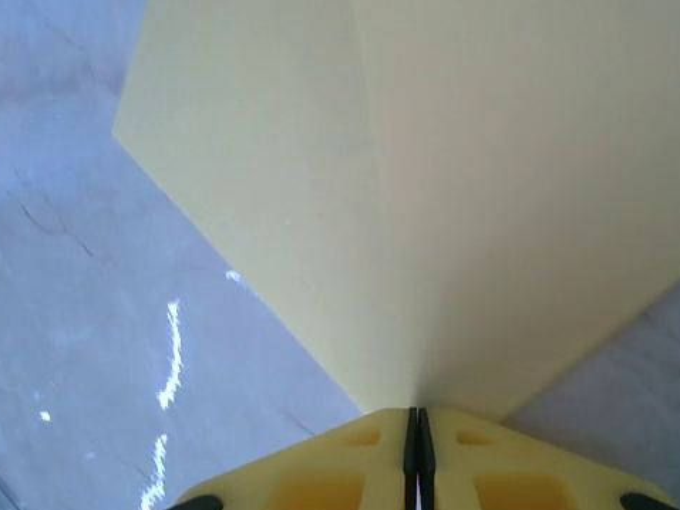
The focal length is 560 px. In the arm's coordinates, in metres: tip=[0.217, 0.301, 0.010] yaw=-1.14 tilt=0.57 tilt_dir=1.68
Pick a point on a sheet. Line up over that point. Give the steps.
Sheet: pixel (531, 125)
Where the gripper would land: (424, 430)
Error right in the picture ≈ 0.017 m
Error up in the picture ≈ 0.052 m
Picture right, in the arm's axes = (cos(yaw), sin(yaw)) = (cos(-1.14), sin(-1.14)) = (0.418, -0.909)
Picture up, in the arm's axes = (-sin(yaw), cos(yaw)) = (0.909, 0.418)
Move = error right × picture right + error up × picture up = 0.017 × (0.418, -0.909) + 0.052 × (0.909, 0.418) = (0.054, 0.006) m
New position = tip + move = (0.217, 0.301) + (0.054, 0.006) = (0.271, 0.307) m
Distance to move = √(0.054² + 0.006²) = 0.054 m
Lined up before the move (within 0.02 m)? 0.054 ≥ 0.02, so no
